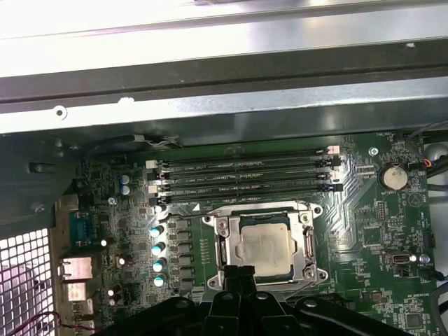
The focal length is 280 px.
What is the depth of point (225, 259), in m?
0.232
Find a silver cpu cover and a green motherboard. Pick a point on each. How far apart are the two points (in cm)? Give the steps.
Silver cpu cover: at (267, 236), depth ~ 22.9 cm
Green motherboard: at (374, 244), depth ~ 23.5 cm
Gap in the image plane ~ 9.3 cm
Depth gap = 23.5 - 22.9 = 0.6 cm
Distance = sqrt(gap in the image plane**2 + depth gap**2) = sqrt(9.3**2 + 0.6**2) = 9.3 cm
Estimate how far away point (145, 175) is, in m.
0.240
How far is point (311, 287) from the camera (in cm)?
23.4
